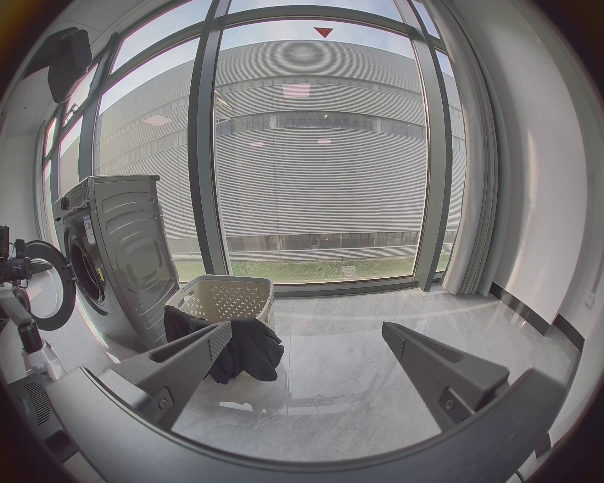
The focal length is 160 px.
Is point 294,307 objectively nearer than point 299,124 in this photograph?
No

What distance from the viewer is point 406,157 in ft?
2.94

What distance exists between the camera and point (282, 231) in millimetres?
1034

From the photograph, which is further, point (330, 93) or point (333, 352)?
point (330, 93)

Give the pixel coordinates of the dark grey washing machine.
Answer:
(120, 252)

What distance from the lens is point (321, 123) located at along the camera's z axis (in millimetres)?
828

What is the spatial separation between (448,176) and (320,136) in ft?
2.75

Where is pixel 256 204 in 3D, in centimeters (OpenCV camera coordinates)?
(-27.9, -22.5, 97.7)

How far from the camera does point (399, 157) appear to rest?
2.944 feet

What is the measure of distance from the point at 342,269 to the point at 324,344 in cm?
54.6

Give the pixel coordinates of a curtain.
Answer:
[472,208]

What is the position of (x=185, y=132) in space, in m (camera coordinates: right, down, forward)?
(-0.750, -0.701, 0.789)

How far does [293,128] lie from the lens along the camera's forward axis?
0.84 meters

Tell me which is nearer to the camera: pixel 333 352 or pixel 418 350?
pixel 418 350

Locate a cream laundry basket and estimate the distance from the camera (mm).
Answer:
(220, 296), 699 mm

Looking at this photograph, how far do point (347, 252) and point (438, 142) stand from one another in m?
0.96

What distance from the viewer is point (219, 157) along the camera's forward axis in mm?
874

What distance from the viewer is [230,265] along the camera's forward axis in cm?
109.6

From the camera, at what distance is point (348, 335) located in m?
0.75

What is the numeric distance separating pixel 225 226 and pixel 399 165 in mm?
1215
